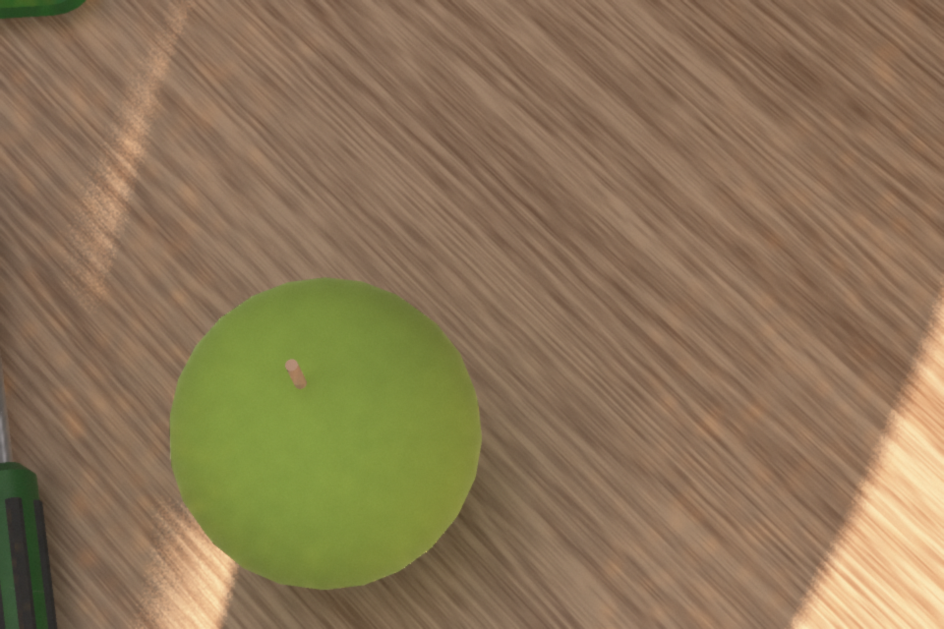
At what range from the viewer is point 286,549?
419mm

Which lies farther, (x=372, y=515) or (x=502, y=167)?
(x=502, y=167)

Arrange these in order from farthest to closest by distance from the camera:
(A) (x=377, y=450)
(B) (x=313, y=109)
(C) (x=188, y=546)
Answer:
(B) (x=313, y=109) > (C) (x=188, y=546) > (A) (x=377, y=450)

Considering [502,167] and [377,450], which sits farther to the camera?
[502,167]

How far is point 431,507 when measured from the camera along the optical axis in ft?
1.388

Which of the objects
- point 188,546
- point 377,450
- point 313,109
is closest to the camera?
point 377,450

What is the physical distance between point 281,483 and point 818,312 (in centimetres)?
13.7

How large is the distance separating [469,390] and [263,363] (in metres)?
0.045

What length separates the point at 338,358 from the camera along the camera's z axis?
41.6cm

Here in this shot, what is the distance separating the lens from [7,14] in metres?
0.523

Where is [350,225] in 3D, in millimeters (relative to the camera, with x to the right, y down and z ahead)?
(-29, -21, 494)

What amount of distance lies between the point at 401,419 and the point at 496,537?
0.058m

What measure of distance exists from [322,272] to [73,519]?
8.1 cm

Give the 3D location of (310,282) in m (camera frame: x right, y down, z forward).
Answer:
(-0.034, -0.007, 0.435)

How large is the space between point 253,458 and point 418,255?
0.306 feet

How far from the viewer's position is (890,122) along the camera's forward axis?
490 millimetres

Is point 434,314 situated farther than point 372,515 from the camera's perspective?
Yes

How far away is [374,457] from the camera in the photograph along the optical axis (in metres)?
0.412

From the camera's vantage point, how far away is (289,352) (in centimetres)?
41.7

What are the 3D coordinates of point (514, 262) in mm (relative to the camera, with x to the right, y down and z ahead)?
(10, -12, 486)

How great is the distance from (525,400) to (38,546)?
4.49 inches

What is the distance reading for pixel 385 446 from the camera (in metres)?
0.413

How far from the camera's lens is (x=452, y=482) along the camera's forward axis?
426 millimetres
